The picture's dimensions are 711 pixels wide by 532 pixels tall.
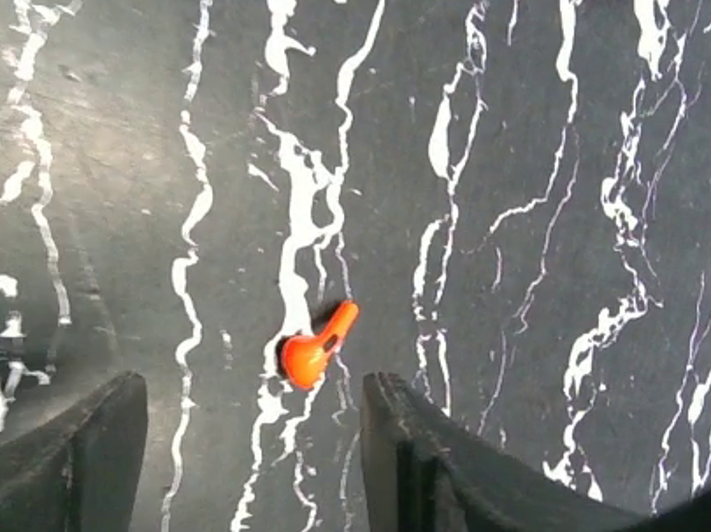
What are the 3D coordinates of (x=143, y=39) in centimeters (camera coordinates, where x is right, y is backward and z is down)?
(-5.6, -18.2, -6.0)

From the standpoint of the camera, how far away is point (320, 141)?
0.716 feet

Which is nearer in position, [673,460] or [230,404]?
[230,404]

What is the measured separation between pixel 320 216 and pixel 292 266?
1.8 centimetres

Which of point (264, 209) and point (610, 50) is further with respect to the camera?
point (610, 50)

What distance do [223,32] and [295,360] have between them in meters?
0.099

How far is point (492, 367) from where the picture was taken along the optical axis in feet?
0.909

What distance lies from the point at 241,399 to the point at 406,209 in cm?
8.6

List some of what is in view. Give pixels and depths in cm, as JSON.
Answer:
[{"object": "small red earbud", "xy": [316, 350], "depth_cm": 21.6}]

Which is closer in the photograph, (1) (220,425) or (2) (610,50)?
(1) (220,425)

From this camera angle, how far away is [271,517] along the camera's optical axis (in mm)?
222

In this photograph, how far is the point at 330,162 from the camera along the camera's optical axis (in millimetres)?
221

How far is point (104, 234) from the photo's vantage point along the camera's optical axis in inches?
7.10

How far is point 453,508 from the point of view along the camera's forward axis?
80mm

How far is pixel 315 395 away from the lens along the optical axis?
227 millimetres

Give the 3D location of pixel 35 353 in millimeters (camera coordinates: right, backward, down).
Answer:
(-83, -172, 23)

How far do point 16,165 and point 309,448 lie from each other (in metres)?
0.127

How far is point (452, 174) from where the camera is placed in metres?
0.253
